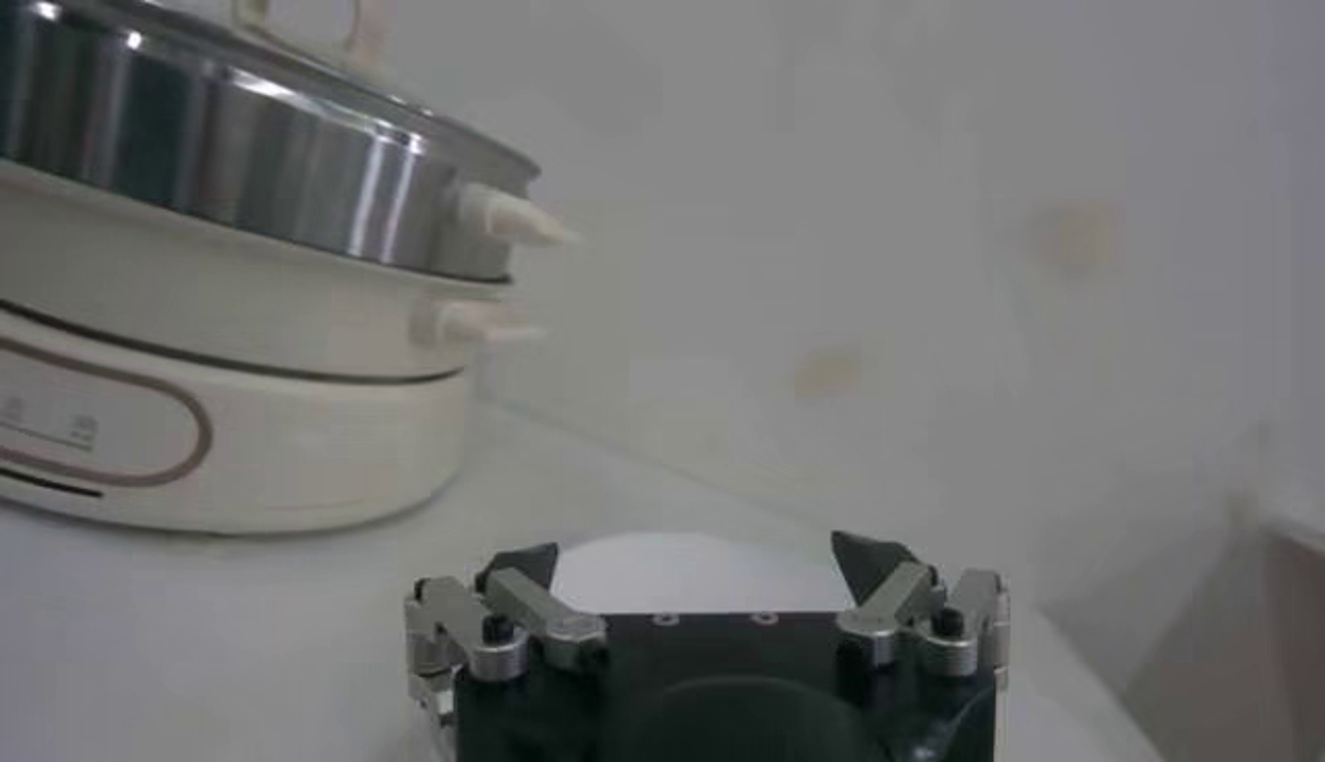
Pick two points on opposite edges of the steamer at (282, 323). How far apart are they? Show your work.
Physical size ≈ 22.2 cm
Edge pixels: (282, 42), (282, 533)
Size in the image = 533 - 42 = 491 px
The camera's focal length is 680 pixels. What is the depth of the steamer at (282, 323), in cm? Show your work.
Distance from the camera = focal length * physical size / size in the image = 680 * 22.2 / 491 = 30.7 cm
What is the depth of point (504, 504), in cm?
47.7
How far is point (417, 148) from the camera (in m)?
0.314
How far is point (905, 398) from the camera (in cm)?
62.7
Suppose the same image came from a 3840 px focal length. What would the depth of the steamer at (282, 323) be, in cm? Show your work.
Distance from the camera = focal length * physical size / size in the image = 3840 * 22.2 / 491 = 173.6 cm
